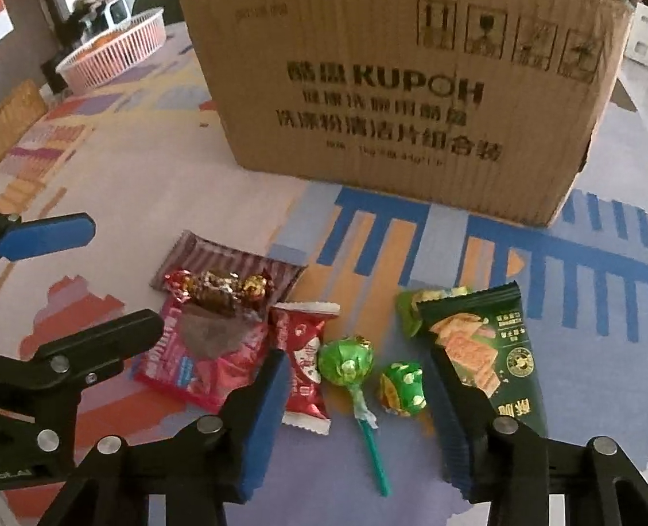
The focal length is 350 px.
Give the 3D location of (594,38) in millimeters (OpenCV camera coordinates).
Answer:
(105, -91, 88)

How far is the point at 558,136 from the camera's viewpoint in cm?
13.5

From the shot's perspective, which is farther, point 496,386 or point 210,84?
point 210,84

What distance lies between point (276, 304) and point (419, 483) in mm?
112

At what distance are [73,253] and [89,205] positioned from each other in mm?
58

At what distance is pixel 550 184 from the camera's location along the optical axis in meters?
0.161

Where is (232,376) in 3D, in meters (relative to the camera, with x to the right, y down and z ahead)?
(-0.045, 0.054, 0.160)

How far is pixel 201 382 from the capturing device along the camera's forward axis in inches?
6.27

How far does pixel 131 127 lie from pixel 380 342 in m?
0.383

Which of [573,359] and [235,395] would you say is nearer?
[235,395]

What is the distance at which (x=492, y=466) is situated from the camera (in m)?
0.062

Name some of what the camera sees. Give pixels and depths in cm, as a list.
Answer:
- green pack (489,355): 14.0 cm
- box (409,91): 15.4 cm
- whole lollipop (352,372): 14.6 cm

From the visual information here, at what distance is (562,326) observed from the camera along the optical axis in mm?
157

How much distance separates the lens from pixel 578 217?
0.636 feet

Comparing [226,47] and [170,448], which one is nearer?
[170,448]

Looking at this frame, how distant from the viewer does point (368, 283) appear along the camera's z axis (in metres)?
0.193

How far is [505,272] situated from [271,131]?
6.62 inches

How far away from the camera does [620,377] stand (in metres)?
0.133
